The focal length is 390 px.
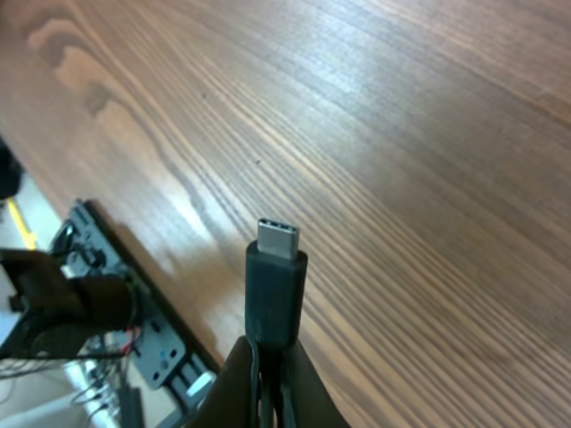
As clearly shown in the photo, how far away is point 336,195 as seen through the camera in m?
0.345

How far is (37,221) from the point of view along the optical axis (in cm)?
204.0

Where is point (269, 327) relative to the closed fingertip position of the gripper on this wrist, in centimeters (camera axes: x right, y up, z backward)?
(0.0, 0.9, 0.9)

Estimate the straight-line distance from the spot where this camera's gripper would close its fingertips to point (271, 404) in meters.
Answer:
0.012

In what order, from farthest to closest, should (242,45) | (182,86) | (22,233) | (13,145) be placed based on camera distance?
(22,233), (13,145), (182,86), (242,45)

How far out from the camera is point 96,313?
14.06 inches

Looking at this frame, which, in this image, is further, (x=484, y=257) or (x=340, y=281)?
(x=340, y=281)

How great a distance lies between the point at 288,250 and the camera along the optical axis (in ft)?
0.269

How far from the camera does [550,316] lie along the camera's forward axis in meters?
0.274

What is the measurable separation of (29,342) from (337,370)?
25.2 centimetres

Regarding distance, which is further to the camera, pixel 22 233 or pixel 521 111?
pixel 22 233

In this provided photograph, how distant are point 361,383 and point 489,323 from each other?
0.370 feet

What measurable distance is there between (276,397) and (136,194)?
0.410 metres

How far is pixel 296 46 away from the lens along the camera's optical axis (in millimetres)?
371

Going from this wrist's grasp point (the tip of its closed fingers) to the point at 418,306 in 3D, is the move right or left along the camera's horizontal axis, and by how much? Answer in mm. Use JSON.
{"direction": "right", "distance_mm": 109}

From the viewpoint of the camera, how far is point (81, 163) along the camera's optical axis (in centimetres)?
49.9

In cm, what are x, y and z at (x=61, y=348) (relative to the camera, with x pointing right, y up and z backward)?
(-19.3, -11.6, -32.2)

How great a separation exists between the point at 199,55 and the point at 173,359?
1.062ft

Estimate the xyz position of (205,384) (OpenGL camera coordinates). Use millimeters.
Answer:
(-78, -165, -370)

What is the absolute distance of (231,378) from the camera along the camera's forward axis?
0.069 m

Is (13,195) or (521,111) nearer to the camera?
(521,111)

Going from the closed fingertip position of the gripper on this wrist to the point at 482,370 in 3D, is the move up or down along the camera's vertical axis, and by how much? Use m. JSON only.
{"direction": "down", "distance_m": 0.081}

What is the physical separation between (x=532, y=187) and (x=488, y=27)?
12.8 centimetres

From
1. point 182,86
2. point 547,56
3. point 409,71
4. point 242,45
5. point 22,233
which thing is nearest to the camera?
point 547,56

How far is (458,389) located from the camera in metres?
0.295

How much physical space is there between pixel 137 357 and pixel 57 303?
119 mm

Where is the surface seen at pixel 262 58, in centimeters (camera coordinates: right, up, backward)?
(-2.4, 15.6, -38.6)
